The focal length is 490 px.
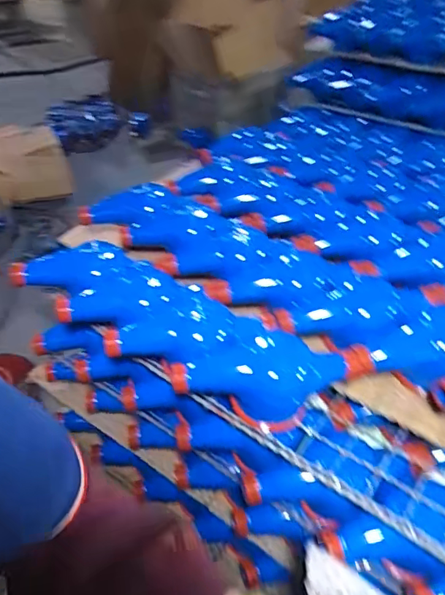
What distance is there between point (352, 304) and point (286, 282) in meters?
0.083

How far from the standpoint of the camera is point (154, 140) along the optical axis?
6.725 ft

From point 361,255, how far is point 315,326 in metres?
0.147

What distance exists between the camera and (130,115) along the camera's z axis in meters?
2.120

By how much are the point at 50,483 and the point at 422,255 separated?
546 mm

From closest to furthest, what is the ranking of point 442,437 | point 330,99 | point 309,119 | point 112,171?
1. point 442,437
2. point 309,119
3. point 330,99
4. point 112,171

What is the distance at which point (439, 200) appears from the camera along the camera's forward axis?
0.798 meters

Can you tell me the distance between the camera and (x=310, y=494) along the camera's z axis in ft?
1.723

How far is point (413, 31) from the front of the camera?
105.8cm

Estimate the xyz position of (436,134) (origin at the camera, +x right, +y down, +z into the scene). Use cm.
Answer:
(43.2, -33.2, 102.4)

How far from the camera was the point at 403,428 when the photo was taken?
547mm

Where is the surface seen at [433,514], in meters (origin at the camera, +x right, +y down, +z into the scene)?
(0.191, 0.198, 0.470)

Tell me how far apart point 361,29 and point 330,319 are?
2.748 feet

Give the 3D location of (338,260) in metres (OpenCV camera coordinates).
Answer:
(0.149, -0.049, 0.649)

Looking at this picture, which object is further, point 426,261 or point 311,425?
point 426,261

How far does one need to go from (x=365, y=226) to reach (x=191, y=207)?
0.815 feet

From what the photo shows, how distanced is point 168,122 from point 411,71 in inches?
51.91

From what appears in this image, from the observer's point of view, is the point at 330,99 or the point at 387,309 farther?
the point at 330,99

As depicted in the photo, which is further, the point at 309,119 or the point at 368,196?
the point at 309,119

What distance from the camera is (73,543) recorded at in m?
0.292

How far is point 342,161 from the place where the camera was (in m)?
0.885

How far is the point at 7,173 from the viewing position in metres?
1.422

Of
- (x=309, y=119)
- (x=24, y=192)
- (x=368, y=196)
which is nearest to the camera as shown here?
(x=368, y=196)
